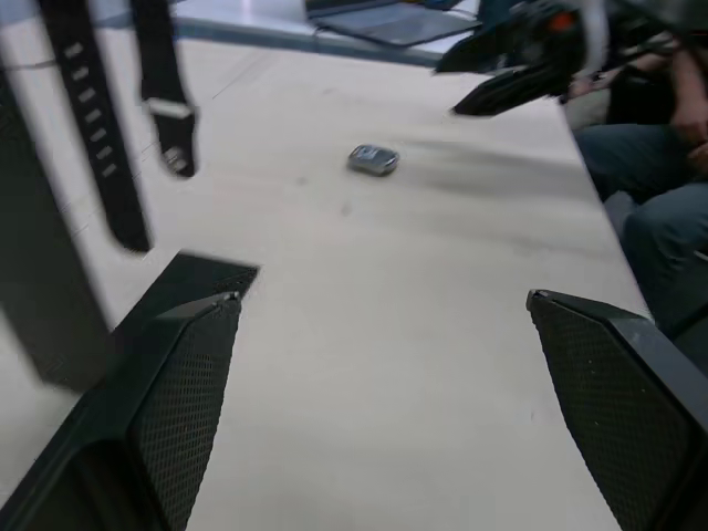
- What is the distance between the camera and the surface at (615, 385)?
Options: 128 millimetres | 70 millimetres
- 70 millimetres
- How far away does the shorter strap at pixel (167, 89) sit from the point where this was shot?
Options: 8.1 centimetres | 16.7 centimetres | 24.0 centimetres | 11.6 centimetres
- 16.7 centimetres
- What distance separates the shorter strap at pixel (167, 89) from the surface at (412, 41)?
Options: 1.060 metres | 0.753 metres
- 0.753 metres
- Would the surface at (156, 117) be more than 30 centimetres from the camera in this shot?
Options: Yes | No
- No
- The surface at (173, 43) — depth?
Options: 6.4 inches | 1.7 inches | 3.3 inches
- 6.4 inches
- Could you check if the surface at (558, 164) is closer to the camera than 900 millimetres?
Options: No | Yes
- Yes
